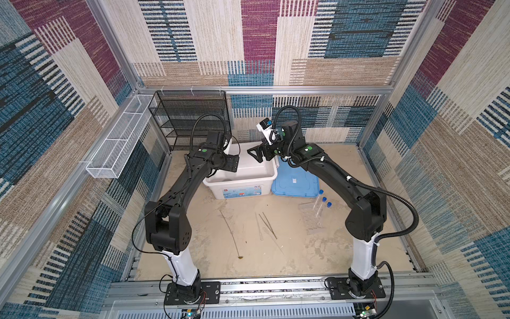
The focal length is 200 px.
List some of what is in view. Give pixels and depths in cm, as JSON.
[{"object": "metal tweezers", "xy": [271, 229], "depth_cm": 90.1}, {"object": "white wire mesh basket", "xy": [110, 162], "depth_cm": 71.1}, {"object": "aluminium mounting rail", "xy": [302, 292], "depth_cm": 75.5}]
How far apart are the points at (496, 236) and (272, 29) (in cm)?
98.0
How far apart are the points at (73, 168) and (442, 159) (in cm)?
123.7
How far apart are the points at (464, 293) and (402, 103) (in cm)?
75.5
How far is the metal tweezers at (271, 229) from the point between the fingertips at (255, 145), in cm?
37.9
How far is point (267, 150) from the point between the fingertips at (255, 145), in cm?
10.9
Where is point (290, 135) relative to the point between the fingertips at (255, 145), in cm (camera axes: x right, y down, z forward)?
11.9, -1.7, -16.8
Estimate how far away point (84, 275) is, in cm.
65.4
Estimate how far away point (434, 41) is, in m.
0.76
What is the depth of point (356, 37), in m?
0.82
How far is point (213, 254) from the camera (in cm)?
83.2
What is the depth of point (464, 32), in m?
0.64
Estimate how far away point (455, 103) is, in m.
0.68
